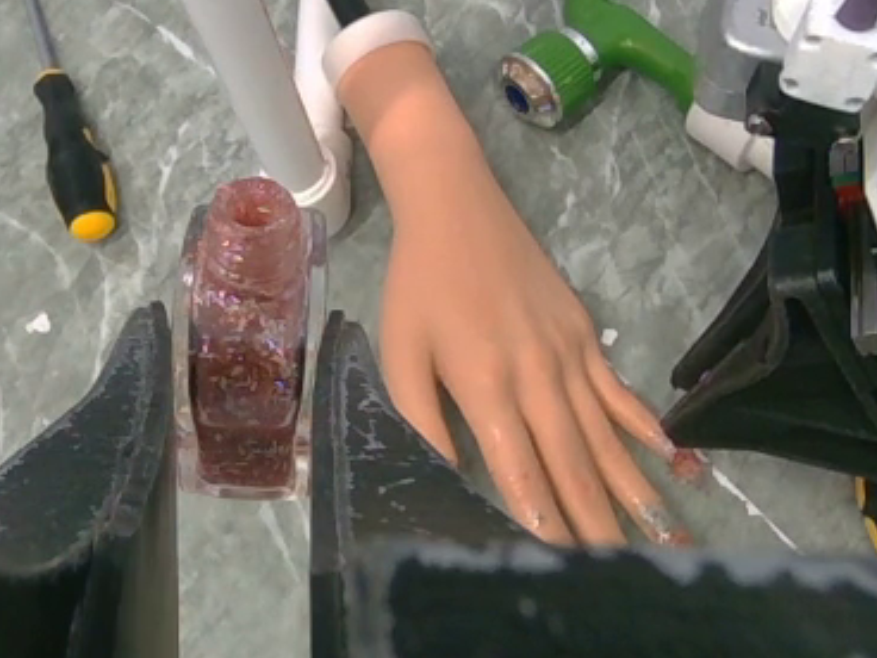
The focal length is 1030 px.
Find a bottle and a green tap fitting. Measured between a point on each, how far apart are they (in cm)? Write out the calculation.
Bottle: pixel (251, 239), depth ~ 13.3 cm
Green tap fitting: pixel (611, 41), depth ~ 46.2 cm
Offset across the image ~ 16.5 cm
Depth offset = 46.2 - 13.3 = 32.9 cm
Total distance = sqrt(offset across the image**2 + depth offset**2) = sqrt(16.5**2 + 32.9**2) = 36.8 cm
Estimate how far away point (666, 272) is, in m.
0.434
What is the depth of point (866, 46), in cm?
21.4
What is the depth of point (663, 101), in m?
0.469
